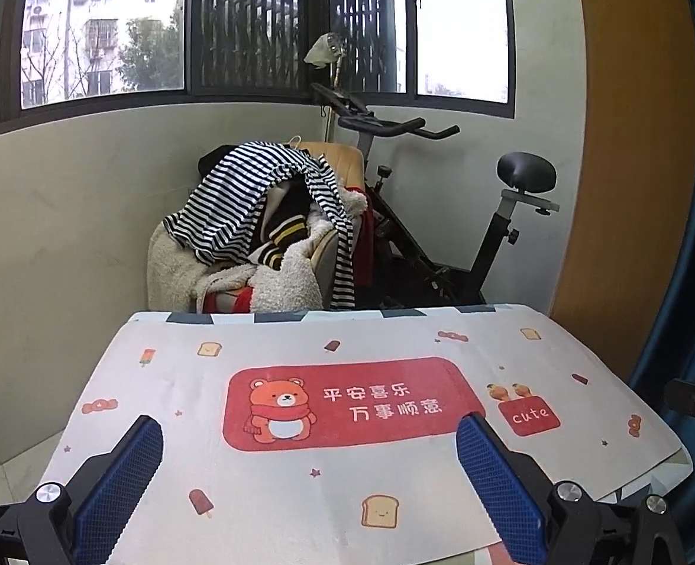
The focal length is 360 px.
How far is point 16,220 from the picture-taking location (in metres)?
0.677

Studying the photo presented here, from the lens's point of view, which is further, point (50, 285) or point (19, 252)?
point (50, 285)

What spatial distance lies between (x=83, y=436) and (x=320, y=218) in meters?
0.756

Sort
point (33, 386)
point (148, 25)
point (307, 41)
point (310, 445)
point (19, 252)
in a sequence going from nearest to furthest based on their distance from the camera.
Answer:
1. point (310, 445)
2. point (19, 252)
3. point (33, 386)
4. point (148, 25)
5. point (307, 41)

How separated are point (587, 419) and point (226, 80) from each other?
5.442 ft

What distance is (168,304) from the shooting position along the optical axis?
3.235ft

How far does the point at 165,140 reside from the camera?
3.381ft

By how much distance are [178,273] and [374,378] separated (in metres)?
0.689

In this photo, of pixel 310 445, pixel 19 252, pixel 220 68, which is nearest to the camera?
pixel 310 445

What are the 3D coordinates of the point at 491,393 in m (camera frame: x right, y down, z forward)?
(0.235, 0.172, 0.536)

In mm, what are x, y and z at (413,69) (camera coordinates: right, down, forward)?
(331, -999, 1484)

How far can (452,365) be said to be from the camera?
1.971ft

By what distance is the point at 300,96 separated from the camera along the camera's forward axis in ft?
5.311

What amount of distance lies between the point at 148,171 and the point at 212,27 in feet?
2.459

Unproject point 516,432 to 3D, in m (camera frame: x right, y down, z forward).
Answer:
(0.250, 0.207, 0.453)

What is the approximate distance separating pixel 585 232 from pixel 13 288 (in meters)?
1.494

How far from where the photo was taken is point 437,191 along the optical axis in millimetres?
1481

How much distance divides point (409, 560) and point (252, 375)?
14.53 inches

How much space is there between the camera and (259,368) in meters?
0.570

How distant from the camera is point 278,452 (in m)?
0.413

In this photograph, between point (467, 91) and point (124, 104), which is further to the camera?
point (467, 91)

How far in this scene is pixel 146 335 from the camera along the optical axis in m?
0.620

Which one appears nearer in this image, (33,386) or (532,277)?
(33,386)
